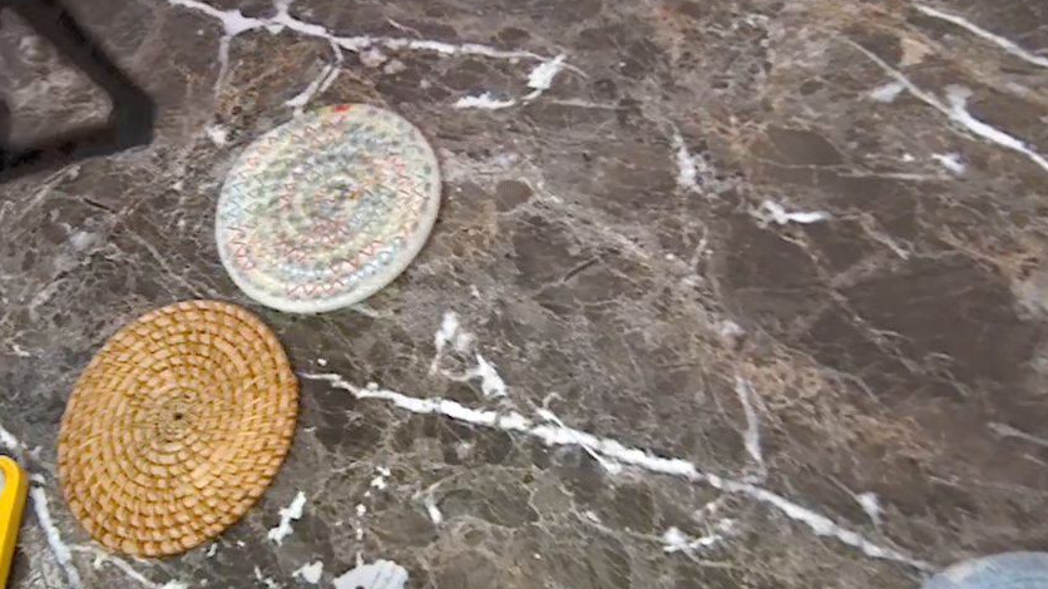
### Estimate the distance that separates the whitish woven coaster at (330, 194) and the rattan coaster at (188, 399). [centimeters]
Looks like 10.6 centimeters.

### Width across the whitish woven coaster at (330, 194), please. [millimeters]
Close to 107 millimeters.

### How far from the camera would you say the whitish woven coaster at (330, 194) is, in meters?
Roughly 0.388 meters.

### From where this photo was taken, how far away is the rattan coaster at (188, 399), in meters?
Around 0.364 meters.

